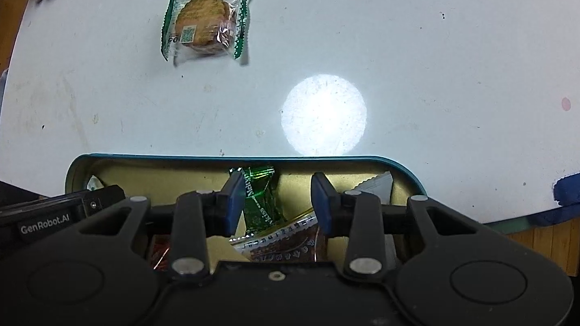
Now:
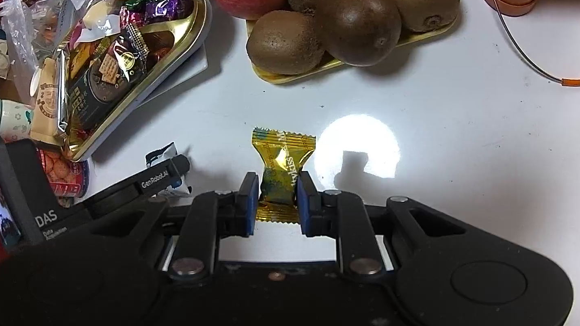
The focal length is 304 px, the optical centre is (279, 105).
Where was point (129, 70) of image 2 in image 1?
out of view
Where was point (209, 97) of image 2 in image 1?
out of view
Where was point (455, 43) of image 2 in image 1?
out of view
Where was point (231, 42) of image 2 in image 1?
out of view
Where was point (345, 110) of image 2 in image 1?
out of view
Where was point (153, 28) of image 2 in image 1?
out of view
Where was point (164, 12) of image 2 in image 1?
out of view
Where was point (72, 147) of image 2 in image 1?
out of view
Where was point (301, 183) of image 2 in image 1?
on the gripper
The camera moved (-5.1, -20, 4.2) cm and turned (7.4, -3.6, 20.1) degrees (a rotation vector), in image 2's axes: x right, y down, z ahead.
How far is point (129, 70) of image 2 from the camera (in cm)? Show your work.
Same point in image 1: out of view, so can't triangulate
Estimated depth ≈ 27.9 cm
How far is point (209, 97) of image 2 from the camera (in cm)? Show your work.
Same point in image 1: out of view, so can't triangulate
Estimated depth ≈ 30.9 cm
